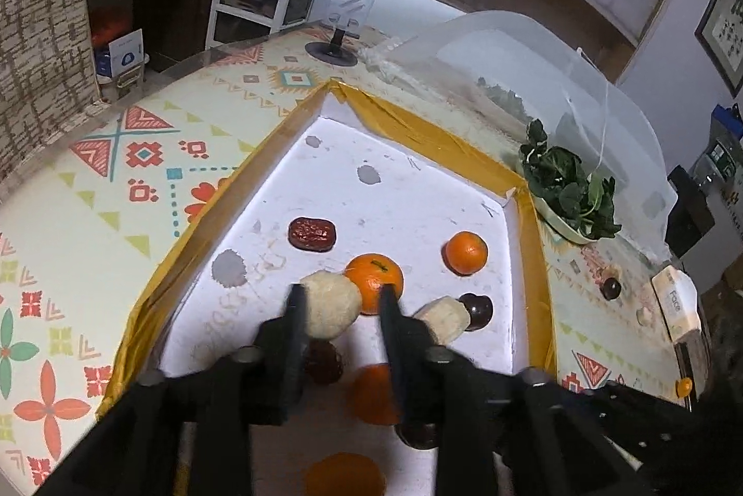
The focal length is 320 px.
> Moving the dark round plum-like fruit at <324, 363> toward the wrinkled red date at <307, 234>: up or down, as seen in the picture? Return JSON.
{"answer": "up"}
> Robot gripper fingers open to 0.8 cm: is the wrinkled red date narrow enough to fit between them? Return JSON.
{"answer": false}
